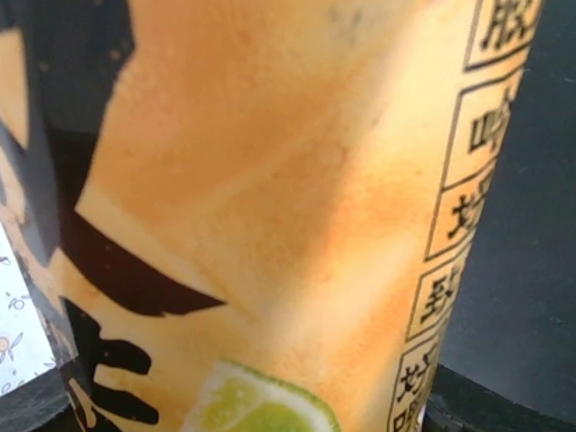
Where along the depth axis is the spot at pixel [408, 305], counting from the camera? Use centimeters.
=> Maybe 5.9 cm.
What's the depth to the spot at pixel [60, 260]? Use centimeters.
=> I'd say 5.4 cm.
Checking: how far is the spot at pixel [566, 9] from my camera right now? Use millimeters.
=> Depth: 480 mm.
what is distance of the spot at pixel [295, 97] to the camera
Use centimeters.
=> Maybe 4.4 cm.
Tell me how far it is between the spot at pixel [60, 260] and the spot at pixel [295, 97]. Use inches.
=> It's about 1.1 in.
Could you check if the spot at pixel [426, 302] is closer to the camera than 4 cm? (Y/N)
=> N
